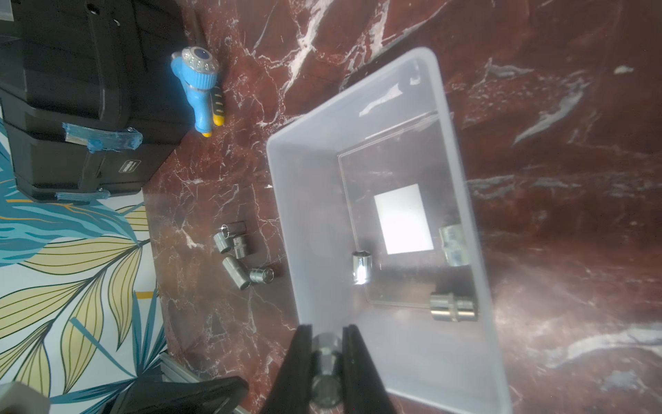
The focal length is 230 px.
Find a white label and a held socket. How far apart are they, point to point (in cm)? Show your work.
White label: at (402, 218), depth ≈ 17.8 cm
Held socket: at (325, 358), depth ≈ 7.5 cm
Difference across the image ≈ 6.9 cm
Depth difference = 17.8 - 7.5 = 10.3 cm
Distance = √(difference across the image² + depth difference²) = √(6.9² + 10.3²) = 12.4 cm
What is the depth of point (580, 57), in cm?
11.7
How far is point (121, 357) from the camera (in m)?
0.542
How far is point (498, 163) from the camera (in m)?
0.141
